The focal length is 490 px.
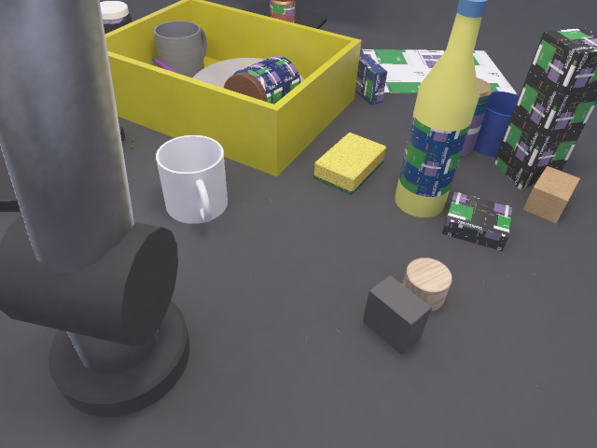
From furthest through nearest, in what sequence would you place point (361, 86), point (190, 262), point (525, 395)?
point (361, 86)
point (190, 262)
point (525, 395)

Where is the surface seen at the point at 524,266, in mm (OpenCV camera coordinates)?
(307, 58, 658)

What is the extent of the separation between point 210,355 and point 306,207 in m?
0.277

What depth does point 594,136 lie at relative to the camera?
35.62 inches

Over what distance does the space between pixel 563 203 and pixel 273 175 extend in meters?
0.434

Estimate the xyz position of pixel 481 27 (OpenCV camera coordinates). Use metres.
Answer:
(0.483, -0.517, 1.279)

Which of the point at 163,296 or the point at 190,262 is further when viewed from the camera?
the point at 190,262

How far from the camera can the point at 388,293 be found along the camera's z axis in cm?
54.0

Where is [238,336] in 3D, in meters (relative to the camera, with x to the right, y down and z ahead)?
(-0.070, 0.130, 0.563)

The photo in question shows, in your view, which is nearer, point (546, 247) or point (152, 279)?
point (152, 279)

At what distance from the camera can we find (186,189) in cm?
65.5

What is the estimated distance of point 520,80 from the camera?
1.062 m

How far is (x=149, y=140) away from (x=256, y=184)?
225 mm

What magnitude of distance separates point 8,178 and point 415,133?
59.5 centimetres

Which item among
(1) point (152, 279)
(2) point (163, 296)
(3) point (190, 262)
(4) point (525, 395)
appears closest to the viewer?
(1) point (152, 279)

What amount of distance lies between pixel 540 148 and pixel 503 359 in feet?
1.136

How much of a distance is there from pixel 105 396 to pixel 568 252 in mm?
616

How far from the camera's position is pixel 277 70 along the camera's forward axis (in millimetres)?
819

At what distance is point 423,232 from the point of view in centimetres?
70.0

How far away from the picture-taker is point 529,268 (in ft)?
2.153

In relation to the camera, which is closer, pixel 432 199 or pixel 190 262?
pixel 190 262

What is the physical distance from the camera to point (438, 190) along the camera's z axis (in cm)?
69.1

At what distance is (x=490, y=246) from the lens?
26.76 inches
